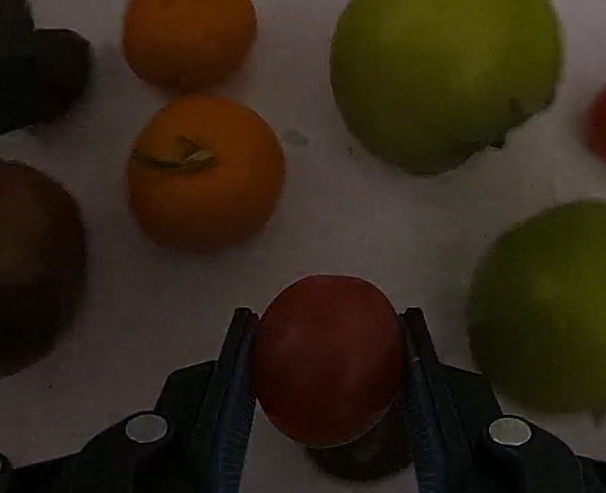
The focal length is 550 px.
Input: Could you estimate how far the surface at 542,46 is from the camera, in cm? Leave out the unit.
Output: 11.3
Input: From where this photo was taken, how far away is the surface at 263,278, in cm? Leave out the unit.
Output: 16.1
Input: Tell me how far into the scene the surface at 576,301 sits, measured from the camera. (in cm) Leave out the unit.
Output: 10.9
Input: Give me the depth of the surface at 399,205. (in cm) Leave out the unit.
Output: 16.0
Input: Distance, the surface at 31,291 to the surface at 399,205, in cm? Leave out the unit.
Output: 10.5
